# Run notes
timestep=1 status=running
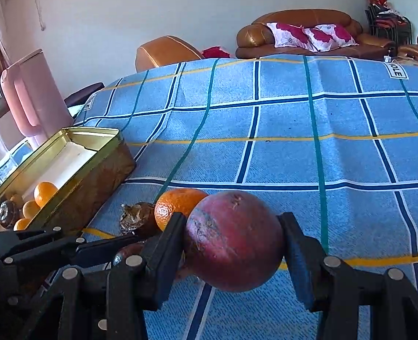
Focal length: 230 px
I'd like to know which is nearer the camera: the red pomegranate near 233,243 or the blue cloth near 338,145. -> The red pomegranate is nearer the lens.
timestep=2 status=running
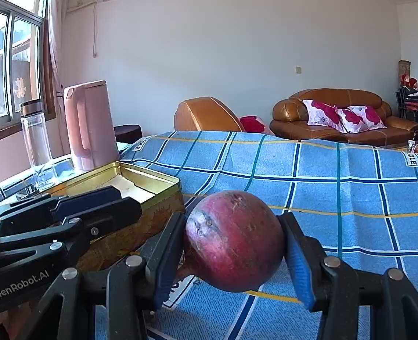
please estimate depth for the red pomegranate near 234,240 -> Its depth is about 0.09 meters.
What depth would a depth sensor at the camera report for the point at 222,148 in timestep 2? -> Approximately 0.47 meters.
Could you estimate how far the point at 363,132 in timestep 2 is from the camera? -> Maybe 2.09 meters.
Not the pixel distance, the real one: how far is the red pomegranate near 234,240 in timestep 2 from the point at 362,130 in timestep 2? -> The distance is about 2.72 meters.
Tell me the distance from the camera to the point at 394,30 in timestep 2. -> That's 2.49 meters.
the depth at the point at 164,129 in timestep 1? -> It's 0.34 meters away.
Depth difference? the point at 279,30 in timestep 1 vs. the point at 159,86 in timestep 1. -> The gap is 1.56 meters.
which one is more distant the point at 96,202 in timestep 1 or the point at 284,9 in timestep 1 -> It would be the point at 284,9 in timestep 1.
